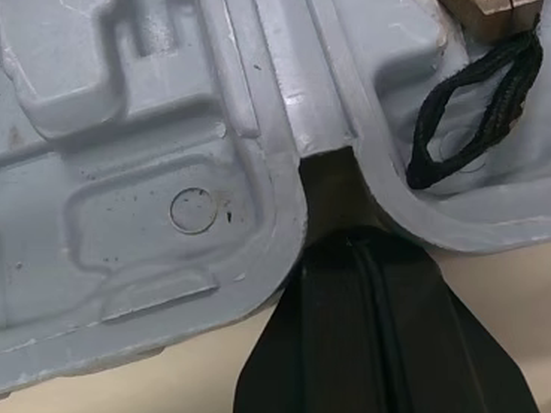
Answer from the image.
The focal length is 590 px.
Operator: Estimate how far from the lens the point at (380, 331) is. In meters, please. Return JSON.
Robot: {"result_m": 0.071}
Operator: Estimate how far from the lens the point at (429, 233) is. In meters, please. Return JSON.
Robot: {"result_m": 0.076}
Operator: Estimate how far from the lens the point at (469, 339) is. In meters, please. Return JSON.
Robot: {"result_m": 0.070}
Operator: Estimate how far from the lens the point at (356, 367) is. In meters, please. Return JSON.
Robot: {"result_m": 0.064}
Operator: Estimate how far from the lens the point at (418, 394) is. In meters, please. Return JSON.
Robot: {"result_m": 0.060}
Operator: Estimate how far from the lens the point at (100, 327) is. In meters, please. Return JSON.
Robot: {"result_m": 0.077}
Operator: What's the range from the camera to the point at (402, 221) (meters)? Return JSON.
Robot: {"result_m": 0.077}
